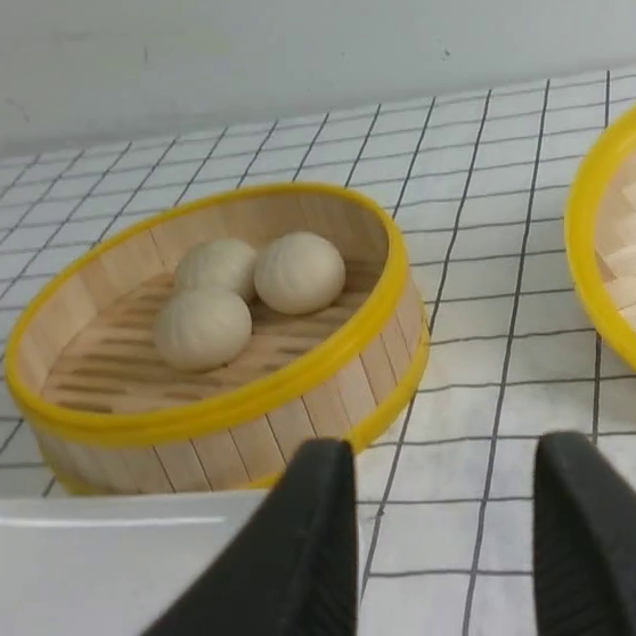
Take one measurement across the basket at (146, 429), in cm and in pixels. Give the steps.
Physical size ≈ 20.1 cm
Edges: (27, 420), (410, 274)
Size in pixels = sqrt((410 - 27)^2 + (420 - 274)^2) = 410 px
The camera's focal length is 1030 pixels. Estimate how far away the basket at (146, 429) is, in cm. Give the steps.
Depth = focal length * physical size / size in pixels = 1030 * 20.1 / 410 = 50.5 cm
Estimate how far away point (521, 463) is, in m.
0.48
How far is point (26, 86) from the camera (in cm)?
93.5
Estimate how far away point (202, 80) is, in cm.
89.2
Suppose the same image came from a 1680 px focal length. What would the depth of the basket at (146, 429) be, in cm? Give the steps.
Depth = focal length * physical size / size in pixels = 1680 * 20.1 / 410 = 82.4 cm
